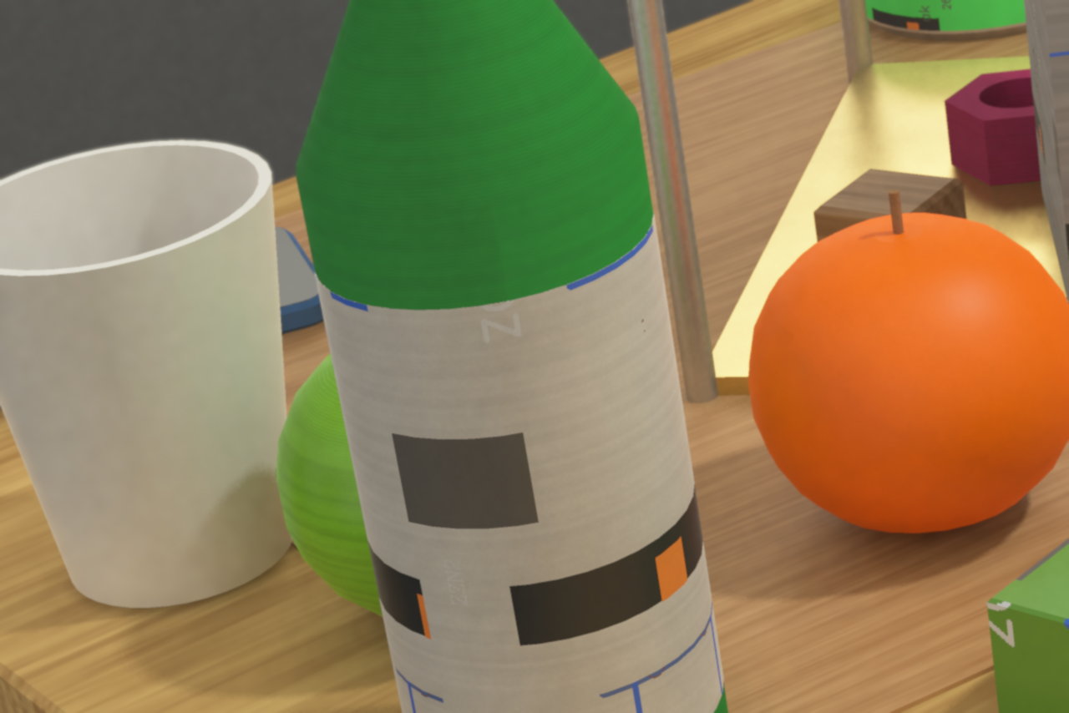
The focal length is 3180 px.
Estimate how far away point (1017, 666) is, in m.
0.658
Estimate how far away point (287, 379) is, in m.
0.884
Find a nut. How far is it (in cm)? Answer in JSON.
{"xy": [995, 128], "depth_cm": 91.0}
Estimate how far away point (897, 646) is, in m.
0.702
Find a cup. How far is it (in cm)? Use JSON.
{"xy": [147, 365], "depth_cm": 73.7}
